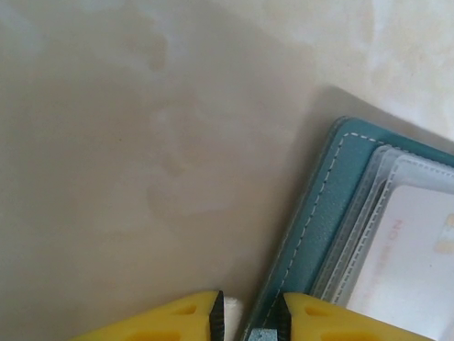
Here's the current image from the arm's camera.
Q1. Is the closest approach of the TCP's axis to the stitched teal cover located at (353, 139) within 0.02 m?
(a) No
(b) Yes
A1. (a) No

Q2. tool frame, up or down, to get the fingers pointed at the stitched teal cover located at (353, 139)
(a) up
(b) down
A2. (a) up

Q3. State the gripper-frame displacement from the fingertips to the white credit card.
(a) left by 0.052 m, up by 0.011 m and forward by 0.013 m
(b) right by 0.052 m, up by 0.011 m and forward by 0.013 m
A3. (b) right by 0.052 m, up by 0.011 m and forward by 0.013 m

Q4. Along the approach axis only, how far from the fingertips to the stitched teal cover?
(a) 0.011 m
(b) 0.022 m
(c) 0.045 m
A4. (a) 0.011 m

